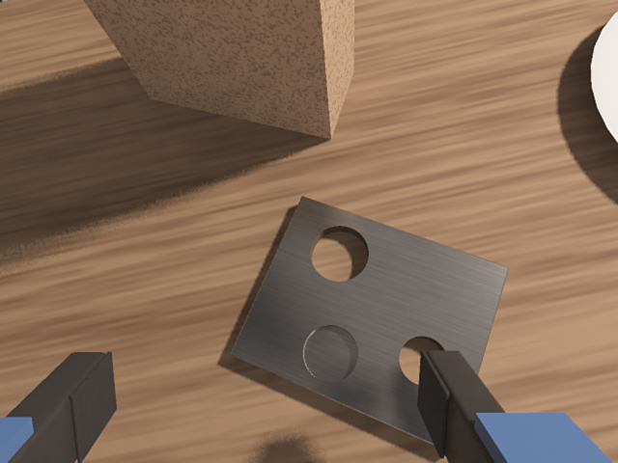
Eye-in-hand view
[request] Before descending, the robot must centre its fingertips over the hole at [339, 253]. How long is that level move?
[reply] 6.8 centimeters.
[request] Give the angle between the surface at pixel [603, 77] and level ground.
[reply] 15 degrees.
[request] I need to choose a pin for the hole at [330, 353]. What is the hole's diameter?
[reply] 2.6 centimeters.
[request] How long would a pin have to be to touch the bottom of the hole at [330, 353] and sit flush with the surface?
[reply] 0.4 centimeters.
